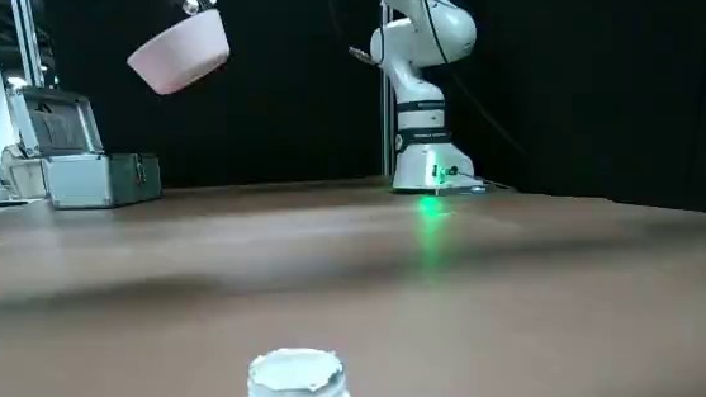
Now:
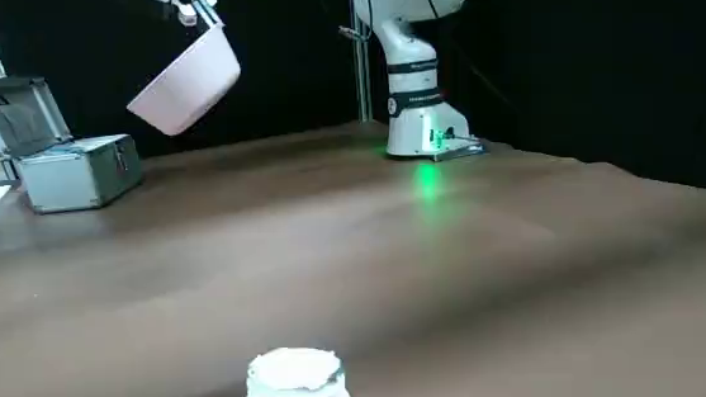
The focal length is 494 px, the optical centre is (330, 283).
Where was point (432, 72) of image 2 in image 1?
[440, 113]
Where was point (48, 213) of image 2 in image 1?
[66, 209]
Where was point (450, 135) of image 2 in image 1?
[453, 172]
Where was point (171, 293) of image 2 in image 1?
[134, 246]
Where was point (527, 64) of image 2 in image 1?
[530, 107]
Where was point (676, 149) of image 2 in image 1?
[667, 176]
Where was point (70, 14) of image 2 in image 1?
[126, 55]
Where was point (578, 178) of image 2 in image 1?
[569, 204]
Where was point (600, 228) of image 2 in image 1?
[572, 227]
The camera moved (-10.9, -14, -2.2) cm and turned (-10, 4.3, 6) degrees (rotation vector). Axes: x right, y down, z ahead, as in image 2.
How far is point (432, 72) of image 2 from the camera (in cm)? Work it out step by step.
Match in image 1: (440, 113)
Lens distortion: small
Without the rotation = (440, 113) rotated by (10, -4.3, -6) degrees = (385, 3)
Shift in y = 3 - 72 = -69 px
Pixels from centre = 3 - 283 = -280 px
Depth = (focal length * move down - pixels from centre * move ahead) / shift = (494 * (-14) - (-280) * (-2.2)) / (-69) = (-6916 - 616) / (-69) = -7532 / (-69) = 109.2 cm
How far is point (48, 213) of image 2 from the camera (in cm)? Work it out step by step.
Match in image 1: (66, 209)
Lens distortion: small
Without the rotation = (66, 209) rotated by (10, -4.3, -6) degrees = (-7, 145)
Shift in y = 145 - 213 = -68 px
Pixels from centre = 145 - 283 = -138 px
Depth = (focal length * move down - pixels from centre * move ahead) / shift = (494 * (-14) - (-138) * (-2.2)) / (-68) = (-6916 - 303.6) / (-68) = -7219.6 / (-68) = 106.2 cm
